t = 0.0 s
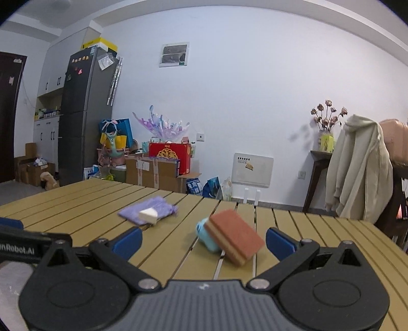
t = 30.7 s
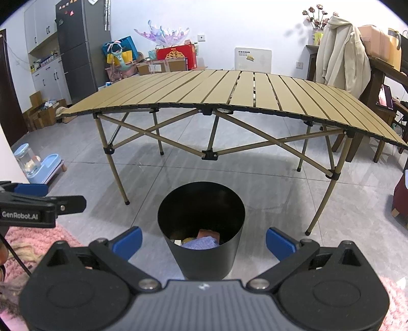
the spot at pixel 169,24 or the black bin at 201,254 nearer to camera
black bin at 201,254
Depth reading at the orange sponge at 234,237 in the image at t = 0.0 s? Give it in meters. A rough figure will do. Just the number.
0.3
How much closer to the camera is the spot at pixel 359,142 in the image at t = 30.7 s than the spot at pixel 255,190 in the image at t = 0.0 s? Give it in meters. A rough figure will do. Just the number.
1.2
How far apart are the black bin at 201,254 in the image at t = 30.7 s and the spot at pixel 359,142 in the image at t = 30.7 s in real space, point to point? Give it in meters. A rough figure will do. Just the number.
1.2
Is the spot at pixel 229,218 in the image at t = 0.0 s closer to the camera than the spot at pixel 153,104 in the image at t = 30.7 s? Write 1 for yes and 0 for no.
1
